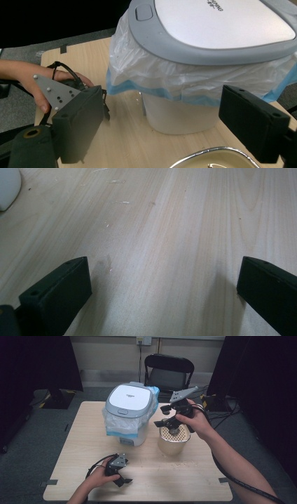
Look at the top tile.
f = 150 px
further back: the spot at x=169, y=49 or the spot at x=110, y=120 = spot at x=110, y=120
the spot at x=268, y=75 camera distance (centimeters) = 16.1
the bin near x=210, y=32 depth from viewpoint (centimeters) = 16.5
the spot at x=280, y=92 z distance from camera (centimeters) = 17.2
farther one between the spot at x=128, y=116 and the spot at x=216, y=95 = spot at x=128, y=116
